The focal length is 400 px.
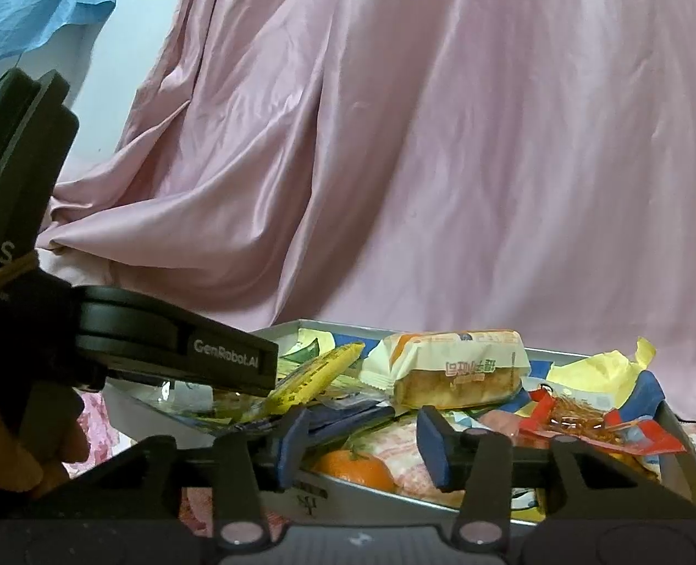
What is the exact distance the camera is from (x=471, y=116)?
0.467 m

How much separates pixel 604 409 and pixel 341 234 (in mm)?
372

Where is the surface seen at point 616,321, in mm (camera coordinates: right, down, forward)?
(305, 39, 391)

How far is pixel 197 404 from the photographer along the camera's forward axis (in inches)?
8.28

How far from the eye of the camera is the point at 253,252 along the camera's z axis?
451mm

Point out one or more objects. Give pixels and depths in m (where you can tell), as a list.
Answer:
- red packet (587, 423)
- mandarin (357, 468): 0.155 m
- cake packet (456, 377): 0.264 m

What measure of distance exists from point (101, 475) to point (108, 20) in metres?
1.533

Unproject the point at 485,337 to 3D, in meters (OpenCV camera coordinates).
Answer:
(0.098, 0.038, 0.278)

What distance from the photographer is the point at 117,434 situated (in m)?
0.291

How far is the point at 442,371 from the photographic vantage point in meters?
0.260

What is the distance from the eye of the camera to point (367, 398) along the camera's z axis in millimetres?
262

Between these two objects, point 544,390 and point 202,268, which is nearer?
point 544,390

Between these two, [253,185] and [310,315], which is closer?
[253,185]

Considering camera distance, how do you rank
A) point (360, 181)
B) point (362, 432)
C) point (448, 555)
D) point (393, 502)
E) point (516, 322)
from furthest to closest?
point (360, 181)
point (516, 322)
point (362, 432)
point (393, 502)
point (448, 555)

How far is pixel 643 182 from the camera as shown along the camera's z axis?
34.6 centimetres

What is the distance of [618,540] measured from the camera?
42 millimetres

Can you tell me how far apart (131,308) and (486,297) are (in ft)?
1.285

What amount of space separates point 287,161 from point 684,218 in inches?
18.09
